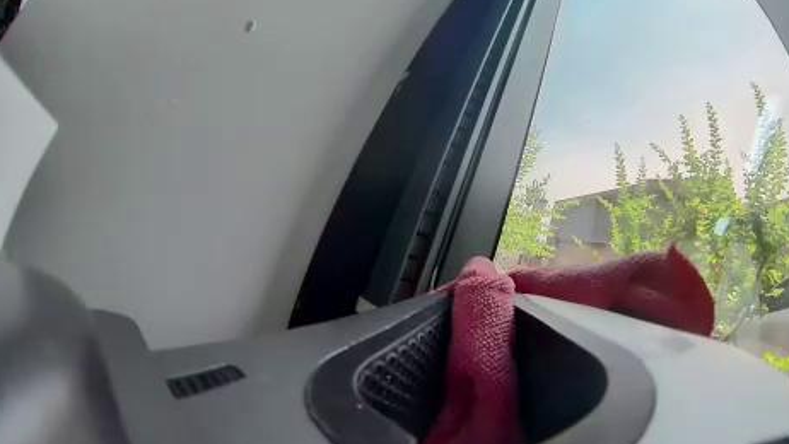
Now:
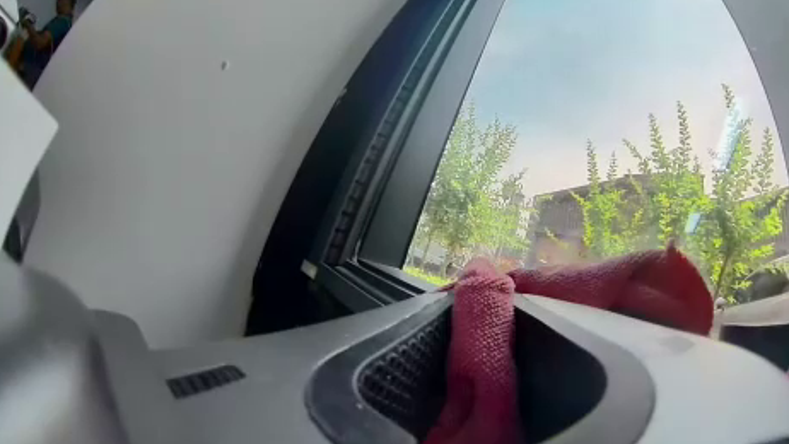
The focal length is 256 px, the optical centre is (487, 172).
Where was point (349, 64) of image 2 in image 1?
[414, 41]
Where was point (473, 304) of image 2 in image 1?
on the gripper
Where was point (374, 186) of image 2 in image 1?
[457, 189]
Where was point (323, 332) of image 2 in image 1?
on the gripper
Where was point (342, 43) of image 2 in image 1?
[406, 16]
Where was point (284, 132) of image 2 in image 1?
[338, 118]
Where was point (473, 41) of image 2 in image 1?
[540, 29]
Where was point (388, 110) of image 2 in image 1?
[470, 95]
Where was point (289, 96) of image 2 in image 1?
[345, 72]
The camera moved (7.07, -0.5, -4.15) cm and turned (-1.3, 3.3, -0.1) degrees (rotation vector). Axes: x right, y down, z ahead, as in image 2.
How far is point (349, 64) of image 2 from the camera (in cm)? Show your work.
In image 1: (414, 41)
Lens distortion: too large to triangulate
Depth ≈ 24.2 cm
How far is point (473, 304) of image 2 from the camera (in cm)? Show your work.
In image 1: it moves with the camera, so can't triangulate
Depth ≈ 8.6 cm
